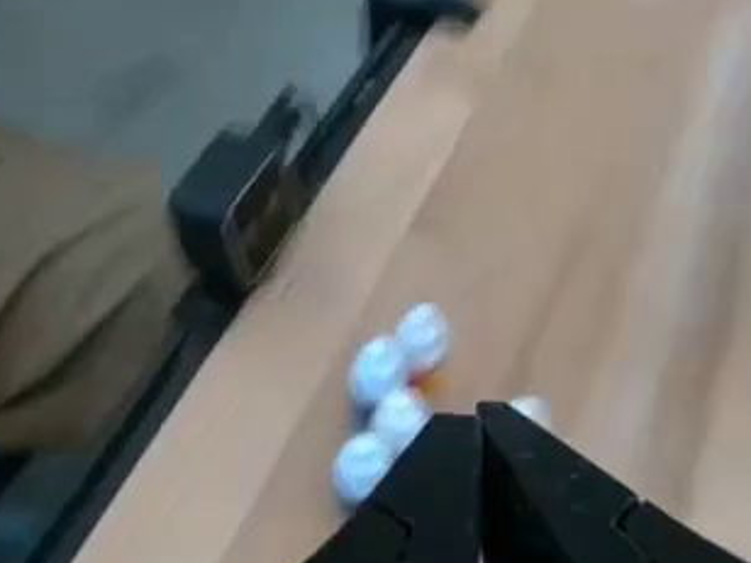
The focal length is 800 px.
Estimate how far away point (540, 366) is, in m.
0.307
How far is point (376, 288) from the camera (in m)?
0.326
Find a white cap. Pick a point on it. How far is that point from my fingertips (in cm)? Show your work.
Where the fingertips would meet: pixel (475, 433), depth ≈ 10.9 cm
White cap: pixel (376, 378), depth ≈ 25.8 cm
Forward = object depth - fingertip depth = 25.8 - 10.9 = 14.9 cm
Right of the fingertips ≈ -1.8 cm
Down from the fingertips ≈ 0.8 cm
Total distance = √(forward² + right² + down²) = √(14.9² + (-1.8)² + 0.8²) = 15.0 cm
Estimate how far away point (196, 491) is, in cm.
27.5
